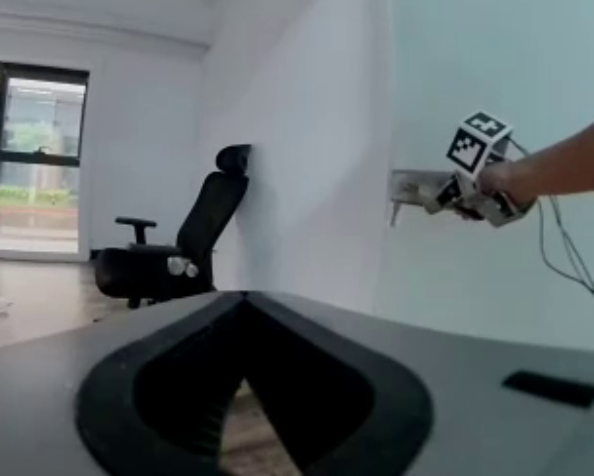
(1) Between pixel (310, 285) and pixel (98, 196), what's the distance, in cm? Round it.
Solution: Approximately 209 cm.
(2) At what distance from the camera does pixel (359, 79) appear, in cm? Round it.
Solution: That's 86 cm.
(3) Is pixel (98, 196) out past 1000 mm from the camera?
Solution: Yep
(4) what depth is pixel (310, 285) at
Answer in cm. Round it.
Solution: I'd say 122 cm.
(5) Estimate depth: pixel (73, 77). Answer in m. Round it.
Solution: Roughly 1.89 m.
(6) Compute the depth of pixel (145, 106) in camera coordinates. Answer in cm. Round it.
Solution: I'd estimate 217 cm.
